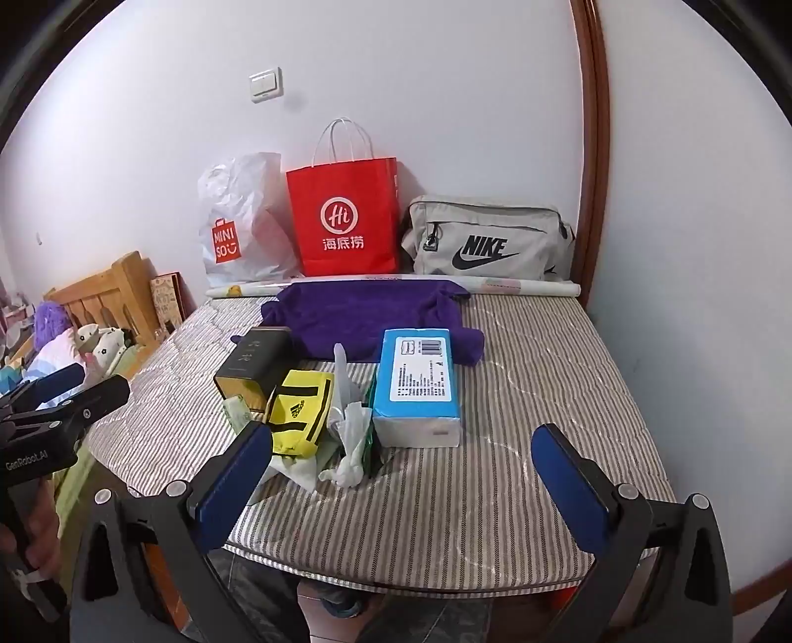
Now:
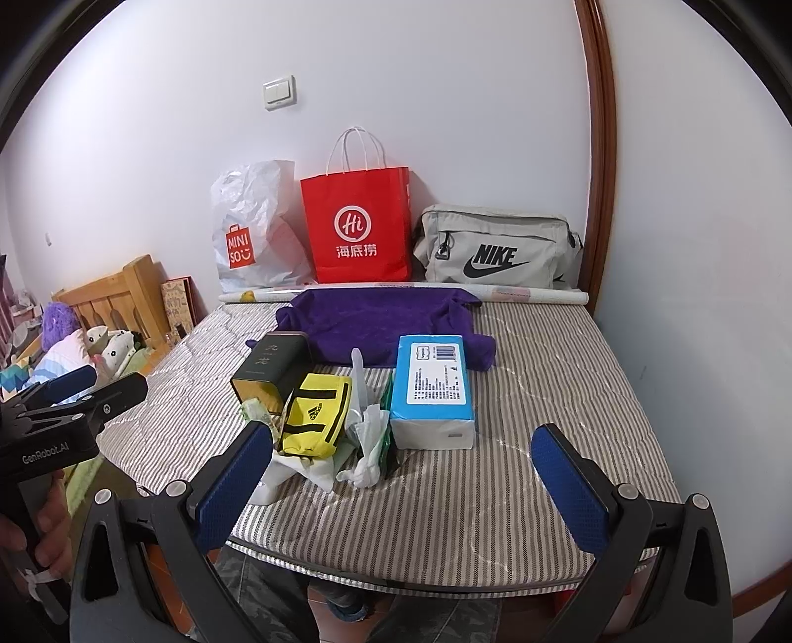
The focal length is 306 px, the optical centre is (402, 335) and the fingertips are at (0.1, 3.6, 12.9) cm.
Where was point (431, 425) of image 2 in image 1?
[416, 422]
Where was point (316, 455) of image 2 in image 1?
[298, 454]
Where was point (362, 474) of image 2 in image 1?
[345, 474]
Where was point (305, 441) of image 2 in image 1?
[287, 440]
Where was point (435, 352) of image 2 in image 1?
[421, 346]
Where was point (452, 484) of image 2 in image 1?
[438, 484]
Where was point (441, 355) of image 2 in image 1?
[426, 349]
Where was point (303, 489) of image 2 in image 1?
[286, 489]
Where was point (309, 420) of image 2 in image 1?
[291, 418]
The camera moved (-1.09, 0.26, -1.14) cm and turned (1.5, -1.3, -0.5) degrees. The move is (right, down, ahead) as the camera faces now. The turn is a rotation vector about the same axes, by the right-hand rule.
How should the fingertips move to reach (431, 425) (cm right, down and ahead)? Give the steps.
Match in image 1: (416, 422)
Lens distortion: small
Without the rotation = (416, 422) rotated by (-1.5, 1.3, 0.5) degrees = (422, 431)
Disparity in x = 422 - 431 = -9 px, too small to triangulate
Depth ≈ 30.7 cm
Right of the camera ≈ 3.1 cm
Down from the camera ≈ 9.3 cm
From the fingertips = (right, down, depth) - fingertips = (3.1, 9.3, 30.7) - (0.1, 3.6, 12.9) = (3.0, 5.7, 17.8) cm
Is that point where the fingertips would close? no
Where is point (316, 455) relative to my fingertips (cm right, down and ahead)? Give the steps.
Match in image 1: (298, 454)
Lens distortion: too large to triangulate
Depth ≈ 28.9 cm
Right of the camera ≈ -8.8 cm
Down from the camera ≈ 12.4 cm
From the fingertips = (right, down, depth) - fingertips = (-8.8, 12.4, 28.9) - (0.1, 3.6, 12.9) = (-8.9, 8.8, 16.0) cm
Is that point where the fingertips would close? no
